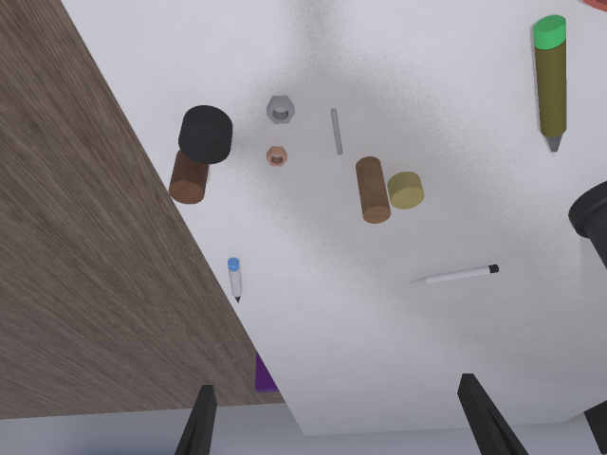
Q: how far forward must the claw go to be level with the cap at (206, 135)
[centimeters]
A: Approx. 22.9 cm.
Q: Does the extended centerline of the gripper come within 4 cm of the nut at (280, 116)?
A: yes
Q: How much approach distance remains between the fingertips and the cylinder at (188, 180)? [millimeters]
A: Looks like 228 mm.
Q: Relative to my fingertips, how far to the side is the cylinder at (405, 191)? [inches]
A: 3.7 in to the right, more or less.
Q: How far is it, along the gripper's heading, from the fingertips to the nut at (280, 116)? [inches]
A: I'd say 9.7 in.
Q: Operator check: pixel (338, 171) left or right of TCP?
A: Right!
